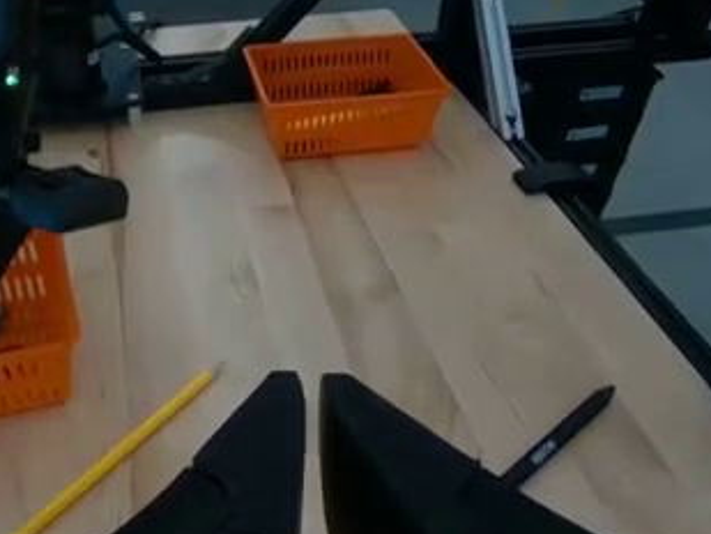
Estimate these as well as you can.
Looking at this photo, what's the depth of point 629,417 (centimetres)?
44.7 cm
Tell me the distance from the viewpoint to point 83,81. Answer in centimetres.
64.0 cm
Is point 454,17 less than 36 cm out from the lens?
no
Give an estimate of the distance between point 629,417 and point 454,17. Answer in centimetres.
43.0 cm
